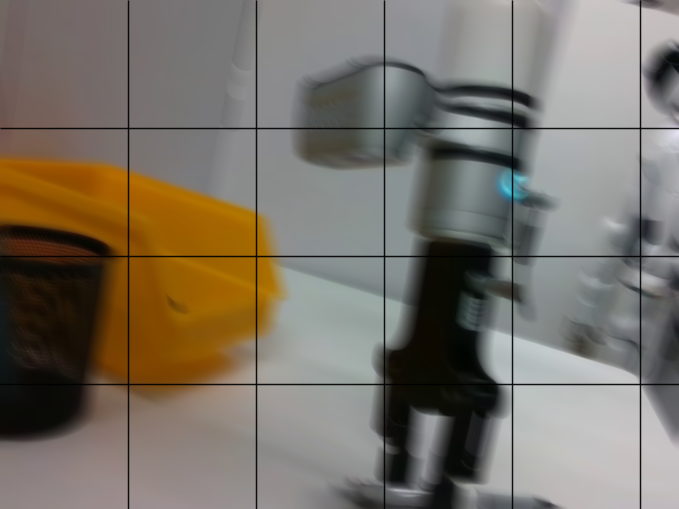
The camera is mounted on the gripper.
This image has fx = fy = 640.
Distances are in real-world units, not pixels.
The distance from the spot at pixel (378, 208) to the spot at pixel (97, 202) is 47.5 cm.
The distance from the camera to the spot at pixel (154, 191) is 58.2 cm.
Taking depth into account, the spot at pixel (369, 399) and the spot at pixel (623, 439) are 23.0 cm apart.
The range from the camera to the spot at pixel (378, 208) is 86.1 cm.
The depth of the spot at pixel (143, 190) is 58.7 cm.
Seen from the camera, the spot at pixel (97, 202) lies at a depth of 44.2 cm.
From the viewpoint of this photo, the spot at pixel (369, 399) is 52.5 cm away.
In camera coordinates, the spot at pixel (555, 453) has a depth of 50.7 cm.
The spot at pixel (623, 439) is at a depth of 56.7 cm.
